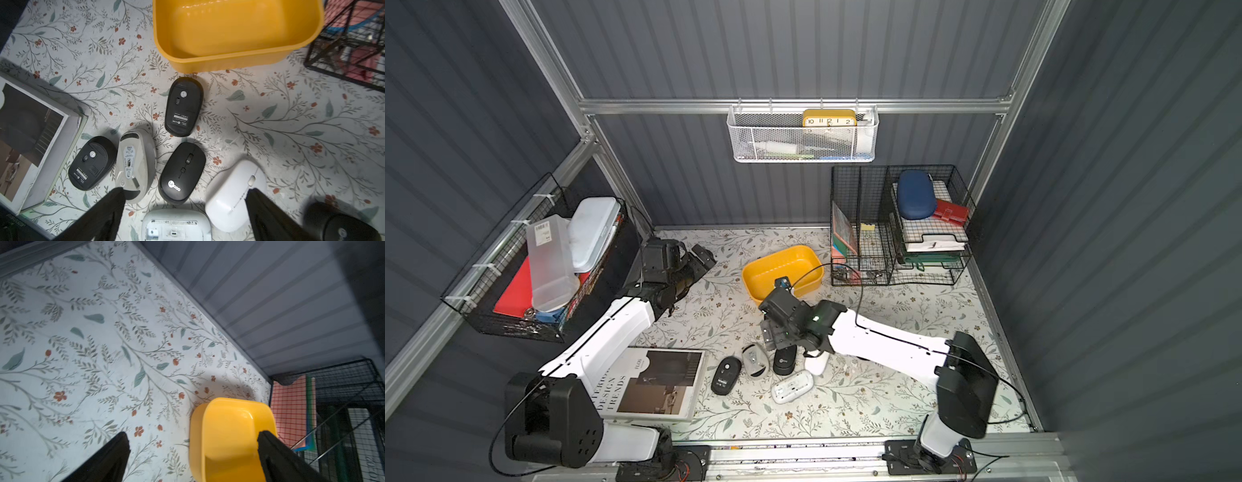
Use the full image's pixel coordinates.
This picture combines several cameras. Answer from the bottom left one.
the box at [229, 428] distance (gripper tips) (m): 0.289
